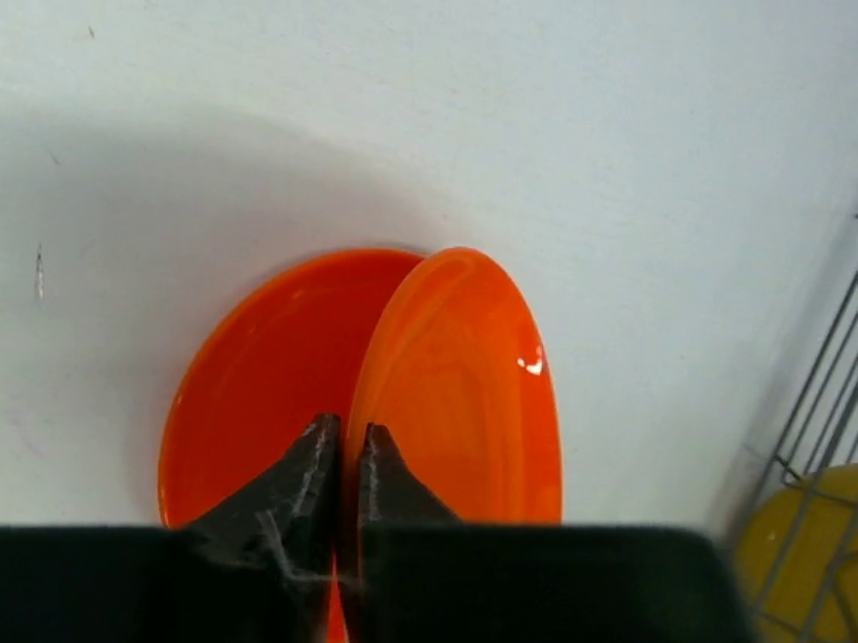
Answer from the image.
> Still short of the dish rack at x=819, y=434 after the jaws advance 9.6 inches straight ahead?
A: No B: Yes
A
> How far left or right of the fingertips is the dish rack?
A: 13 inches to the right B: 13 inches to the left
A
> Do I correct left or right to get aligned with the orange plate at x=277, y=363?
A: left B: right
A
